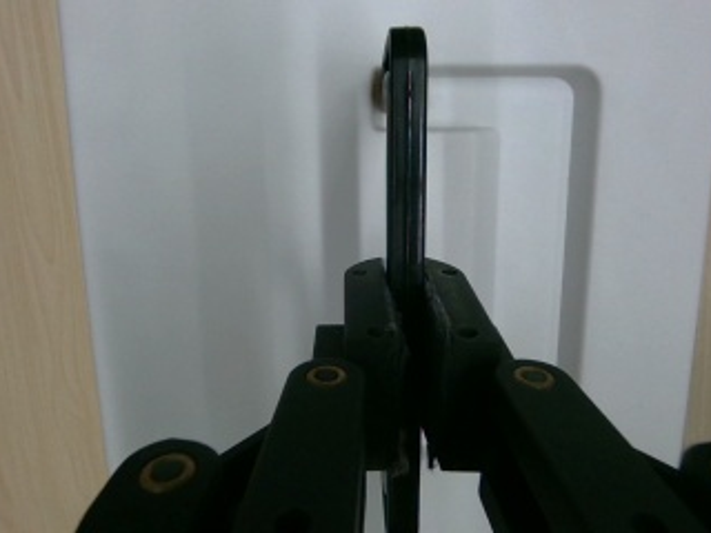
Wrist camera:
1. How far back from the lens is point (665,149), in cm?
26.0 centimetres.
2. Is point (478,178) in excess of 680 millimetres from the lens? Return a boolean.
False
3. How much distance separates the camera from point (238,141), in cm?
27.4 centimetres.
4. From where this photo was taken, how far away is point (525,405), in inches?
2.7 inches.
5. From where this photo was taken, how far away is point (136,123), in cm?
27.7 centimetres.
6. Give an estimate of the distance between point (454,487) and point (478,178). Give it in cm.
19.3 centimetres.
